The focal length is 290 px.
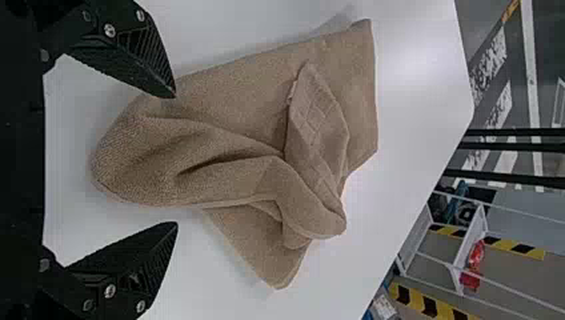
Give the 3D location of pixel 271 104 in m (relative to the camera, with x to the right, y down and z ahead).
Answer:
(-0.019, -0.066, 0.353)

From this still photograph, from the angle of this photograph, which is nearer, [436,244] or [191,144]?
[191,144]

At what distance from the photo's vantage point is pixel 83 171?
243 mm

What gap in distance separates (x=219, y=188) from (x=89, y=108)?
0.435 feet

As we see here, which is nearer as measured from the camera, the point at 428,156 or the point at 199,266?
the point at 199,266

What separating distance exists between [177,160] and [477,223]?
85.99 inches

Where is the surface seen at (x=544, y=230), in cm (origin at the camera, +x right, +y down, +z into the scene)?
(179.9, 49.8, 200.5)

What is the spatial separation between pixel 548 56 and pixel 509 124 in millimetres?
2364

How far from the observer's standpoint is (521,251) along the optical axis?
193.9 cm

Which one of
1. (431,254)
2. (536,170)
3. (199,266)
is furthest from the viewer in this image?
(536,170)

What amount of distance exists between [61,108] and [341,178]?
0.348m

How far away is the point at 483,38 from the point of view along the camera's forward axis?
3043 mm

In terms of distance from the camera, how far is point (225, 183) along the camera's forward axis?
0.978ft

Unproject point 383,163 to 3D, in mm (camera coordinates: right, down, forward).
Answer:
(177, 8, 531)

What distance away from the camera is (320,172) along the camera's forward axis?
1.138 ft

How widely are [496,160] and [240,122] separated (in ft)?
13.930

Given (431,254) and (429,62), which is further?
(431,254)

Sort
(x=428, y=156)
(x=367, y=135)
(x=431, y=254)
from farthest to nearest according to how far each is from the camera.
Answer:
(x=431, y=254), (x=428, y=156), (x=367, y=135)

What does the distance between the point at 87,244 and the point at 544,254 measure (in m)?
2.516

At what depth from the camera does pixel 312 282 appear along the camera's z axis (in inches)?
16.99

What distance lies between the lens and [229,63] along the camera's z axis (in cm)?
31.9

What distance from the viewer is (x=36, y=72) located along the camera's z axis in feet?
0.317

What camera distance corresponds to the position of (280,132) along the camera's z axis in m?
0.362
